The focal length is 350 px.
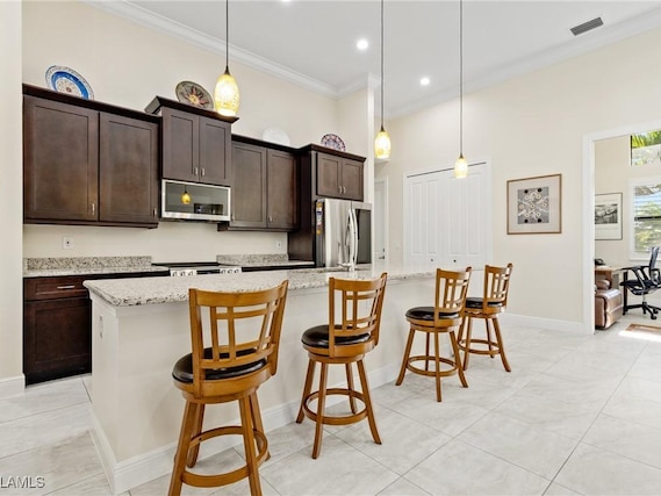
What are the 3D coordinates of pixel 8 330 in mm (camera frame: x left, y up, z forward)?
(2473, -634, 2719)

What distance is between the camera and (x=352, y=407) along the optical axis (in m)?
2.28

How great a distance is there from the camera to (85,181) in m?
3.23

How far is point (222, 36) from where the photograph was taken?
13.9 ft

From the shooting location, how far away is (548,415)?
231 centimetres

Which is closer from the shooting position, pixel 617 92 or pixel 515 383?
pixel 515 383

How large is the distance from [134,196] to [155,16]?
6.67ft

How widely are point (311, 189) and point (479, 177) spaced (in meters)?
2.58

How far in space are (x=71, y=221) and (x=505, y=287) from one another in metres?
3.98

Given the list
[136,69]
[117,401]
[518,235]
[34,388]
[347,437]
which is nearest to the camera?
[117,401]

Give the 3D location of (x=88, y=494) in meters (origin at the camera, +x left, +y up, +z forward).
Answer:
(1.10, -1.12, 1.61)

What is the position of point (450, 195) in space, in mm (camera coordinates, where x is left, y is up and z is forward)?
(-1939, 846, 5607)

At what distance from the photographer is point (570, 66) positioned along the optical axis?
4374 millimetres

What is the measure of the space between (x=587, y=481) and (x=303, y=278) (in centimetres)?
182

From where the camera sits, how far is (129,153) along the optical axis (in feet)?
11.4

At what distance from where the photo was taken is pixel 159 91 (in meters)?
4.00

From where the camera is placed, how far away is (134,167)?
3.50m

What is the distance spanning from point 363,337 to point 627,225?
7341 mm

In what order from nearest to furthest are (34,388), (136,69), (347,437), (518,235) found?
1. (347,437)
2. (34,388)
3. (136,69)
4. (518,235)

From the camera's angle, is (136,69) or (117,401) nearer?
(117,401)

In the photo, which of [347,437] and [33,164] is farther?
[33,164]

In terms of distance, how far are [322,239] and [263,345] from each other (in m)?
3.17

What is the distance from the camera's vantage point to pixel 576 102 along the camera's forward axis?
433 cm
